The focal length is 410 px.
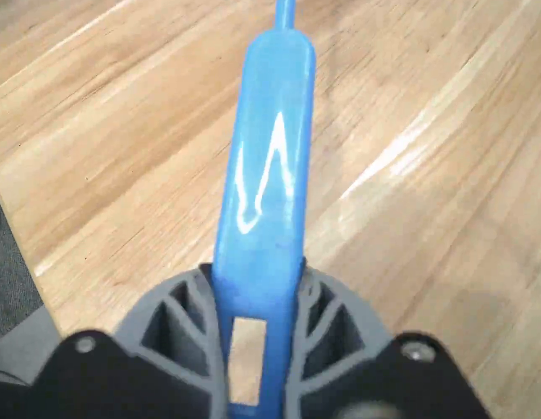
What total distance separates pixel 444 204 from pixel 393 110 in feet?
0.234

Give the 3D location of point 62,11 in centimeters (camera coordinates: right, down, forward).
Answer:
(-19.1, -17.9, 33.4)

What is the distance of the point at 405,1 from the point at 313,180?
185mm

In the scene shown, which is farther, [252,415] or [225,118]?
[225,118]

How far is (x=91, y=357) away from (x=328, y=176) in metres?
0.188

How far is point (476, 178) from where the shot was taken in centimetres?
23.8

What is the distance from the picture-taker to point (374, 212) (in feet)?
0.764

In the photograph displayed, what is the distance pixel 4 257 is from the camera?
3.481 feet

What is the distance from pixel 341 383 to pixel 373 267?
15.0 cm

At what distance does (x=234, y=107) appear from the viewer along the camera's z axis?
0.890 ft

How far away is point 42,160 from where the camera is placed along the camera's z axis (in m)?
0.262

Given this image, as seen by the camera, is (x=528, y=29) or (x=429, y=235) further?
(x=528, y=29)

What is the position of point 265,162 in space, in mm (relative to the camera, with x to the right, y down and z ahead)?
(-1, -13, 117)

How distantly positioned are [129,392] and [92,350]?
0.014 metres

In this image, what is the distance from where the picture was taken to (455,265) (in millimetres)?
217

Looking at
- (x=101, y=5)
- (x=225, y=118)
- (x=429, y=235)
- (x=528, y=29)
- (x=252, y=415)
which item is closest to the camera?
(x=252, y=415)

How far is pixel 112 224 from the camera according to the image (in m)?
0.239

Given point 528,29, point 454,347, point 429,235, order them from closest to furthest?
point 454,347 → point 429,235 → point 528,29

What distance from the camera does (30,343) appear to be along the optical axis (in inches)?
33.80

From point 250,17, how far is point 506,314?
270mm

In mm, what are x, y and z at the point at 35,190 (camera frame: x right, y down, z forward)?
(-152, -10, 252)

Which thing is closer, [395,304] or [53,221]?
[395,304]

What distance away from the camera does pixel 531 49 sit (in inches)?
11.07
